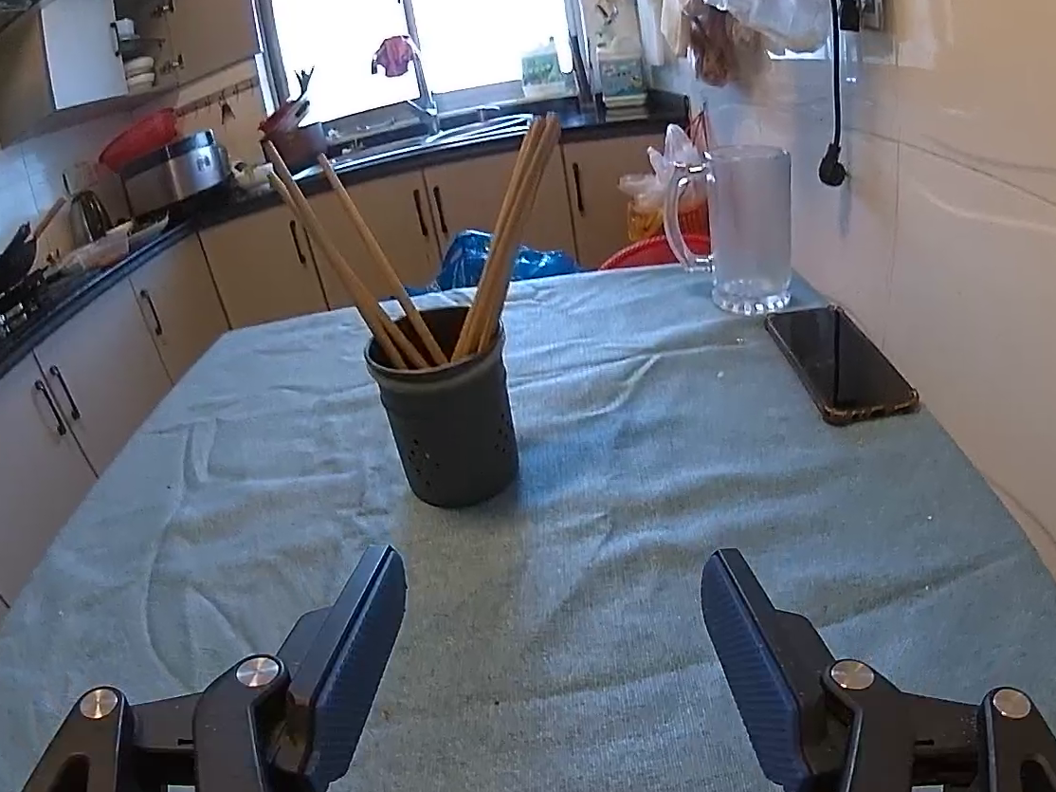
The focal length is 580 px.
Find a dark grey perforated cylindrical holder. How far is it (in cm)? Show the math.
Position in the image: (448, 414)
Endpoints: (390, 427), (511, 413)
Size in pixels = √((511 - 390)² + (427 - 413)²) = 122 px
True size ≈ 7.1 cm
Distance = focal length × true size / size in pixels = 580 × 7.1 / 122 = 33.8 cm
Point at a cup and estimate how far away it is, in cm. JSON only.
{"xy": [749, 261], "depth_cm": 50.8}
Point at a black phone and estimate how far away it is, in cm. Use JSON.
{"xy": [848, 377], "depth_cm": 40.2}
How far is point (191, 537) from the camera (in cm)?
35.1
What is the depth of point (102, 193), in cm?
149.6
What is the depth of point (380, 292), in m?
1.586
